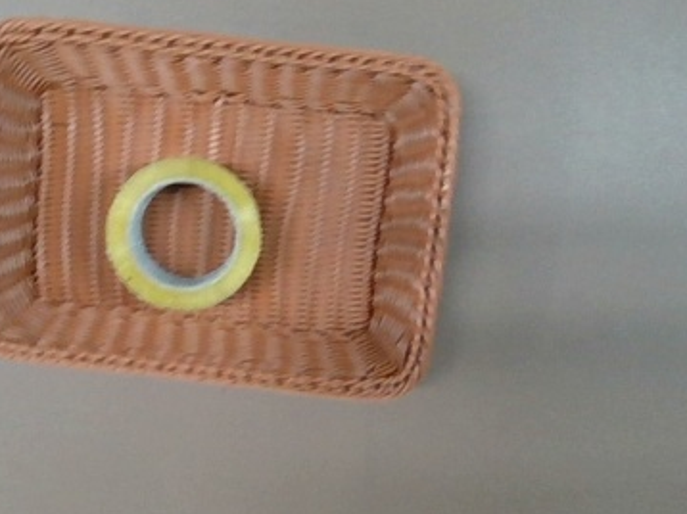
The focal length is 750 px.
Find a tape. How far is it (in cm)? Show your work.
Pixel: (183, 234)
Endpoints: (106, 233), (260, 233)
Apparent size = 260 - 106 = 154 px
True size ≈ 11.3 cm
Distance from the camera = focal length × true size / apparent size = 750 × 11.3 / 154 = 55.0 cm
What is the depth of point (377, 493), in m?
0.620
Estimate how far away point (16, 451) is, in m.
0.629
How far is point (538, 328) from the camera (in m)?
0.595
